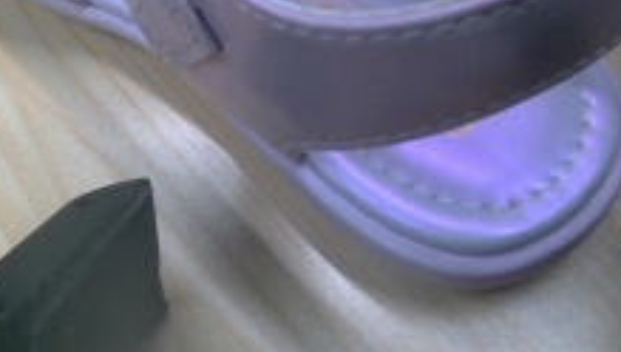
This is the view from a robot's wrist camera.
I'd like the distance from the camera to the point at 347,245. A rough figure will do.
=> 4in
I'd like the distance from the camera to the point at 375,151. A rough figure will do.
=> 4in
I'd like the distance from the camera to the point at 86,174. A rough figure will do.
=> 5in
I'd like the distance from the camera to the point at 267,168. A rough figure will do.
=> 4in
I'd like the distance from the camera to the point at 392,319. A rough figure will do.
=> 4in
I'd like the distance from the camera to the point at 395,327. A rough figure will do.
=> 4in
